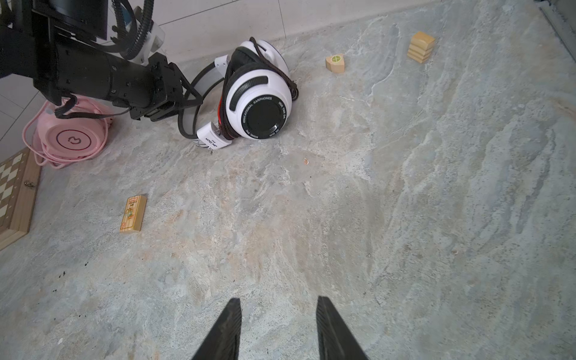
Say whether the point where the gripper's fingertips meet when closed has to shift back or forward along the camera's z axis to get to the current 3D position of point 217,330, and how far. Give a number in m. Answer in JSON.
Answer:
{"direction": "back", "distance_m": 0.021}

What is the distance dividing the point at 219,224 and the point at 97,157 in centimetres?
38.3

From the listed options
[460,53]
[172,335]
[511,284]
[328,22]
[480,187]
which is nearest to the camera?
[511,284]

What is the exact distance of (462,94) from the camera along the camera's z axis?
28.3 cm

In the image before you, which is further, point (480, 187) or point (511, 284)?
point (480, 187)

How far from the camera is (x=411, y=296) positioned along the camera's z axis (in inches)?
8.25

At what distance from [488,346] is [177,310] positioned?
0.336 metres

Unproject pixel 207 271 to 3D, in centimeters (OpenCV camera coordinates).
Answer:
(-9.7, 10.1, 28.1)

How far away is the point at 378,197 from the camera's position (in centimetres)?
25.8

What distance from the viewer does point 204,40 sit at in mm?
509

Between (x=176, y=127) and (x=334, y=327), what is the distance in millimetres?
461

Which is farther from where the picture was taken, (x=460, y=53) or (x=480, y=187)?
(x=460, y=53)

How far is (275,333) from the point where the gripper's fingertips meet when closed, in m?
0.166

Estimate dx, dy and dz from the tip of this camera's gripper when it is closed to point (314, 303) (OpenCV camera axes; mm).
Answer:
(43, 67, 137)

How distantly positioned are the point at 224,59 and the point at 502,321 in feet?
1.588

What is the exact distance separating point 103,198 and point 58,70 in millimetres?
256

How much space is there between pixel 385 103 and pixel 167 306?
42.1cm

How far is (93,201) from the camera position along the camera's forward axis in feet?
1.338

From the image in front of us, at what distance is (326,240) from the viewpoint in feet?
0.835

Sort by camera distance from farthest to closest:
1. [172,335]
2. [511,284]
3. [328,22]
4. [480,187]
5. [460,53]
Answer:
[328,22]
[460,53]
[172,335]
[480,187]
[511,284]

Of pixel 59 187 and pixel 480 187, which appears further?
pixel 59 187

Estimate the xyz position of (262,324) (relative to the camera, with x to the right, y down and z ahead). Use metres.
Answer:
(-0.017, 0.142, 0.237)

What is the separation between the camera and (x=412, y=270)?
218 mm

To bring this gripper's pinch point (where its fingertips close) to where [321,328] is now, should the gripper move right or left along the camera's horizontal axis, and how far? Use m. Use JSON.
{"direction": "right", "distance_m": 0.019}

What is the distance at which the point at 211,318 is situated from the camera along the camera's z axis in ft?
0.836

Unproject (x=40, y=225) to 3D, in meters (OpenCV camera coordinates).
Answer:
(-0.497, 0.061, 0.424)

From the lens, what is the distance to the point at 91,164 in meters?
0.460
